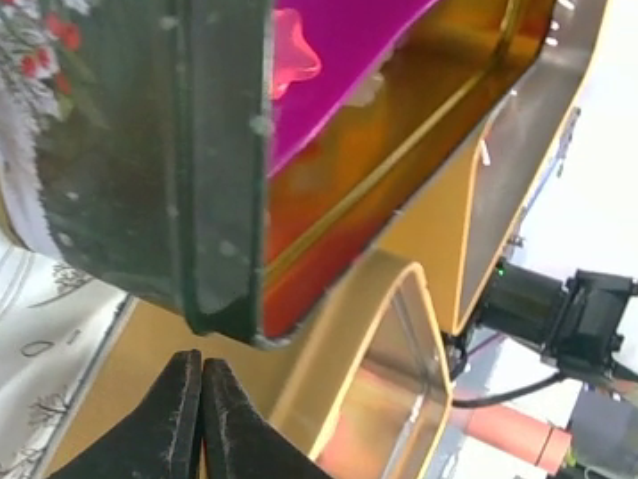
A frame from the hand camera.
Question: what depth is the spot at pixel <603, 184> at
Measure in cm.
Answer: 87.9 cm

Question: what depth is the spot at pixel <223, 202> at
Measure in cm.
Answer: 8.5 cm

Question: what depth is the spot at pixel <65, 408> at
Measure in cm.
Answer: 15.6 cm

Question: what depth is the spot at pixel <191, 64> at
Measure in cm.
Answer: 7.8 cm

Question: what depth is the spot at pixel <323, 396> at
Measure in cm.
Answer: 14.6 cm

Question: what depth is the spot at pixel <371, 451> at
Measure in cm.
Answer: 30.5 cm

